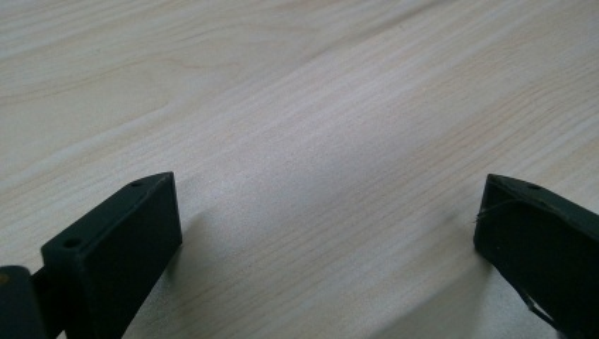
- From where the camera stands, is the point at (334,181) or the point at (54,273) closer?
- the point at (54,273)
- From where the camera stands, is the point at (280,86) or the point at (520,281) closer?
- the point at (520,281)
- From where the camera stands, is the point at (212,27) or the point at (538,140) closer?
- the point at (538,140)
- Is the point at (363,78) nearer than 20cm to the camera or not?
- yes
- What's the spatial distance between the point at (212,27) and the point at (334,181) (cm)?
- approximately 9.4cm
